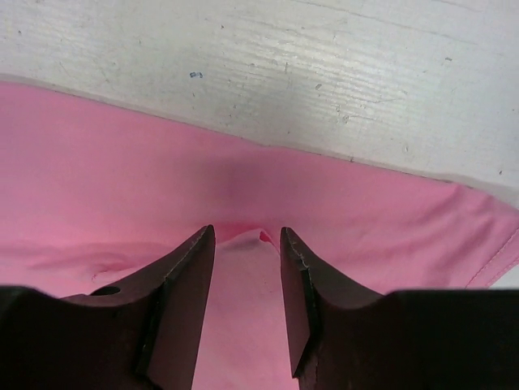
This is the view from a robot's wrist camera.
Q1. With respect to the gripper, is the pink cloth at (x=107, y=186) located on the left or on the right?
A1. Easy: left.

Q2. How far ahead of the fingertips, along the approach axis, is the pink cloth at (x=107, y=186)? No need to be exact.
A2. Approximately 4 cm.

